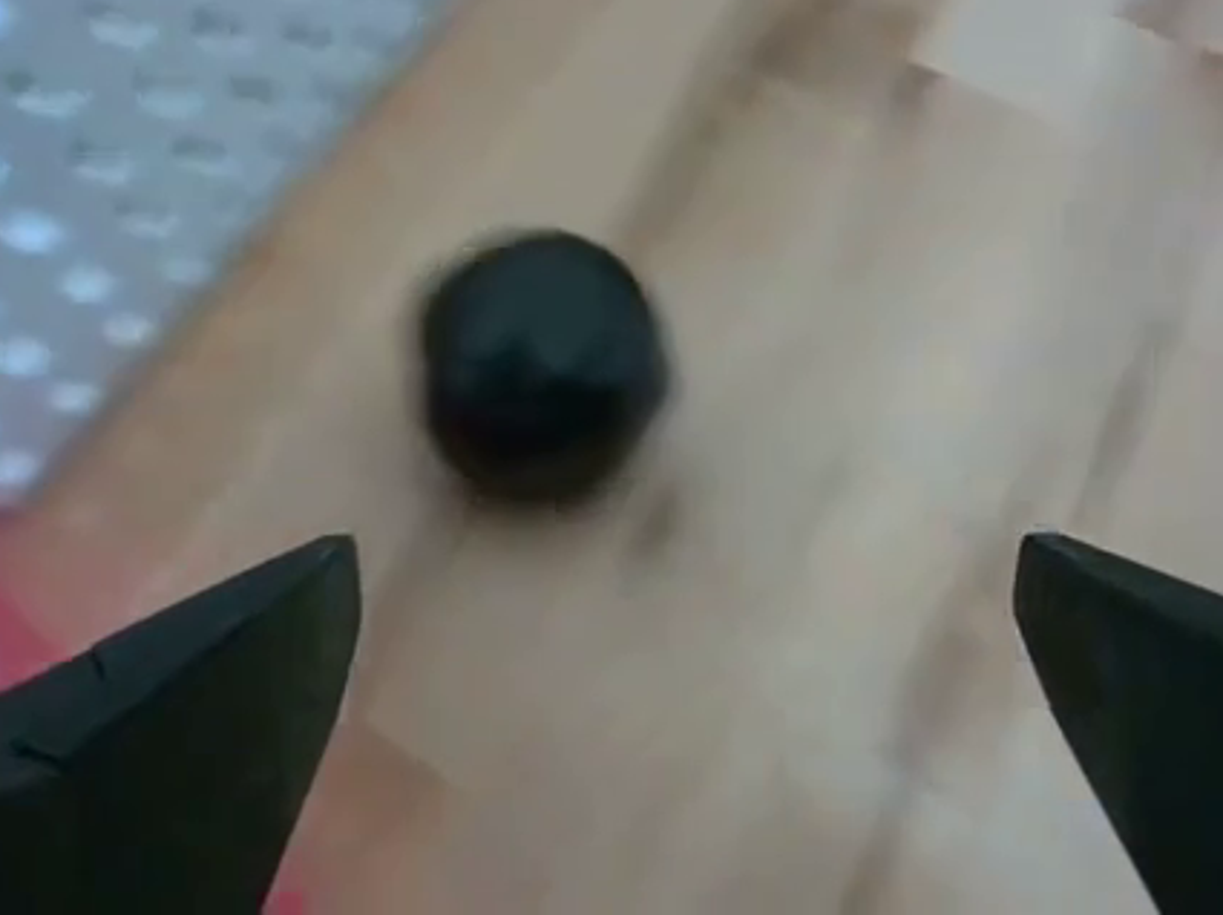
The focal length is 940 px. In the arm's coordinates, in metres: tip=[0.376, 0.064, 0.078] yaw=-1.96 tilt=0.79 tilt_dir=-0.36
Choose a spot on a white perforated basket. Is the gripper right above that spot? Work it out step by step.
White perforated basket: pixel (21, 76)
Spot straight below the gripper: (672, 688)
Offset right in the picture ≈ -0.117 m
Offset up in the picture ≈ 0.096 m
Picture right, in the arm's axes = (cos(yaw), sin(yaw)) = (cos(-1.96), sin(-1.96)) = (-0.379, -0.925)
Picture up, in the arm's axes = (-sin(yaw), cos(yaw)) = (0.925, -0.379)
Move = offset right × picture right + offset up × picture up = -0.117 × (-0.379, -0.925) + 0.096 × (0.925, -0.379) = (0.133, 0.072) m
Target = tip + move = (0.376, 0.064) + (0.133, 0.072) = (0.509, 0.136) m
Length of the move = √(0.133² + 0.072²) = 0.151 m
Lined up (within 0.02 m)? 0.151 ≥ 0.02, so no
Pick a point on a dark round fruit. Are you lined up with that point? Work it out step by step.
Dark round fruit: pixel (548, 378)
Spot straight below the gripper: (672, 688)
Offset right in the picture ≈ -0.023 m
Offset up in the picture ≈ 0.052 m
Picture right, in the arm's axes = (cos(yaw), sin(yaw)) = (cos(-1.96), sin(-1.96)) = (-0.379, -0.925)
Picture up, in the arm's axes = (-sin(yaw), cos(yaw)) = (0.925, -0.379)
Move = offset right × picture right + offset up × picture up = -0.023 × (-0.379, -0.925) + 0.052 × (0.925, -0.379) = (0.057, 0.002) m
Target = tip + move = (0.376, 0.064) + (0.057, 0.002) = (0.433, 0.066) m
Length of the move = √(0.057² + 0.002²) = 0.057 m
Lined up (within 0.02 m)? 0.057 ≥ 0.02, so no
